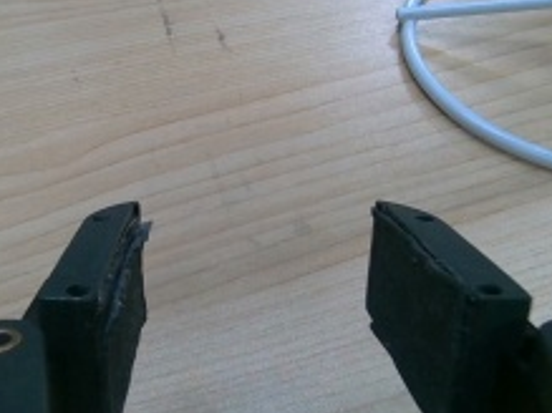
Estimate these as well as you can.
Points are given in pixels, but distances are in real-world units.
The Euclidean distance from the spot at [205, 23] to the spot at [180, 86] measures 4.1 centimeters.
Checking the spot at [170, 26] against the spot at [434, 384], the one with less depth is the spot at [434, 384].
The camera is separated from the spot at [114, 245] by 8.5 centimeters.
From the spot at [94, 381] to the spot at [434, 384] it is 5.0 centimeters.
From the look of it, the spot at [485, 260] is 8.4 centimeters from the camera.
